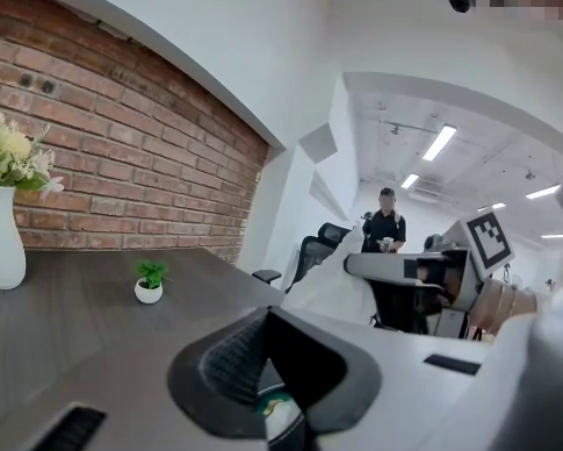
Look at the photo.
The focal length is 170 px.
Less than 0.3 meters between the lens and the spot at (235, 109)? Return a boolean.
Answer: False
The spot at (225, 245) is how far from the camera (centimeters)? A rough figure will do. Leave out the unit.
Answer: 100
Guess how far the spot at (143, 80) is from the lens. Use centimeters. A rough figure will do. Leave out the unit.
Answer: 37
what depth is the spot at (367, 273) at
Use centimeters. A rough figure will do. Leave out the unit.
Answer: 17
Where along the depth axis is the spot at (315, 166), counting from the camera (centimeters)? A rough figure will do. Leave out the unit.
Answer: 140
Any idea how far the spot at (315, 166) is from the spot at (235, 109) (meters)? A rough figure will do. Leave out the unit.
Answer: 0.87
